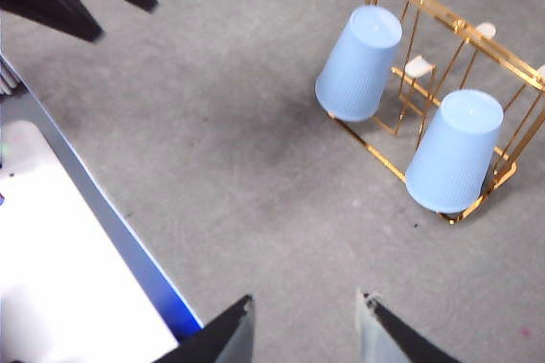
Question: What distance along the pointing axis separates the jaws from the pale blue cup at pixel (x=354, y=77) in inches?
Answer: 14.6 in

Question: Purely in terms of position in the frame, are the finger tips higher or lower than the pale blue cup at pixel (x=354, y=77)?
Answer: lower

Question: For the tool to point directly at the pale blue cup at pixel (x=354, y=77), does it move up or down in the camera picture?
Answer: up

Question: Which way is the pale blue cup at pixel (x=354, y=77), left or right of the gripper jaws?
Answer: right

